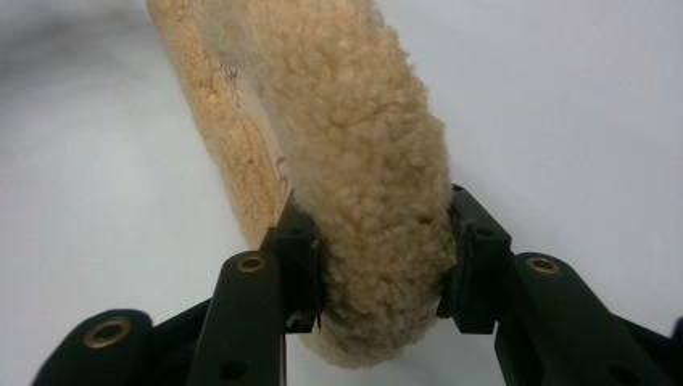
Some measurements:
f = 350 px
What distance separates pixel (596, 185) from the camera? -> Around 0.184 m
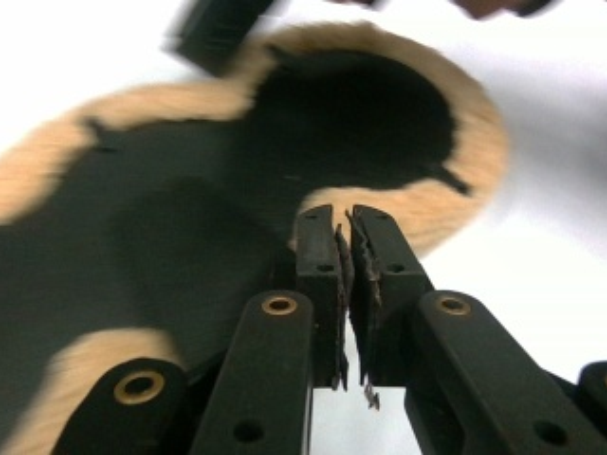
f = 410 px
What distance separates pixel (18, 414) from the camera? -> Around 0.106 m
